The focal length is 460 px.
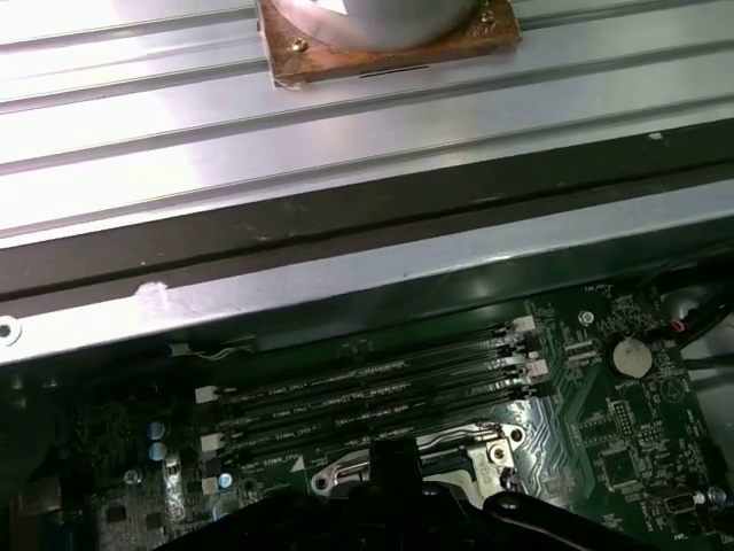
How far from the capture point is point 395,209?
78mm

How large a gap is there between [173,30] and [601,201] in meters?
0.298

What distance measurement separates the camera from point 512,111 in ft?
0.931

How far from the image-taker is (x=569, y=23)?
301 mm

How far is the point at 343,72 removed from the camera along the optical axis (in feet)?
0.914

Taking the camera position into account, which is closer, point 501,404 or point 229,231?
point 229,231

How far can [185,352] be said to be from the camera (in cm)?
18.3

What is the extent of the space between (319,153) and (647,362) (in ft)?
0.685

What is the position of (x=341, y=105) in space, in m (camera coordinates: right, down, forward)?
(-0.015, -0.108, 0.277)

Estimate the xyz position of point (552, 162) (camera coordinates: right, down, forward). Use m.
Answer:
(0.034, -0.022, 0.082)

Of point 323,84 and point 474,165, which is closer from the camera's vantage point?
point 474,165

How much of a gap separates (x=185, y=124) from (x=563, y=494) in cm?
28.4

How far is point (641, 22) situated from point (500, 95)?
0.119 m

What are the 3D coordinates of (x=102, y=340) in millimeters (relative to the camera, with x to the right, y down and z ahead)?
(-42, 9, 72)

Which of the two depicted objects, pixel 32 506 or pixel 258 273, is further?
pixel 32 506

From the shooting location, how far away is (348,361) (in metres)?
0.220

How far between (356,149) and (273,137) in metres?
0.050

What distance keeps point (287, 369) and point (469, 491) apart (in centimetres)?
10.1

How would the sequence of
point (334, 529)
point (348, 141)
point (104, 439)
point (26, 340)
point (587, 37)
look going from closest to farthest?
point (26, 340) < point (334, 529) < point (104, 439) < point (348, 141) < point (587, 37)

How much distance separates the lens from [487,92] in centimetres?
28.6

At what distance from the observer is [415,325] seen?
22.1cm

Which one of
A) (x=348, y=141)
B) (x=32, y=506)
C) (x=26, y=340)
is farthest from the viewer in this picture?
(x=348, y=141)

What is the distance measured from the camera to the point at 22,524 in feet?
0.580
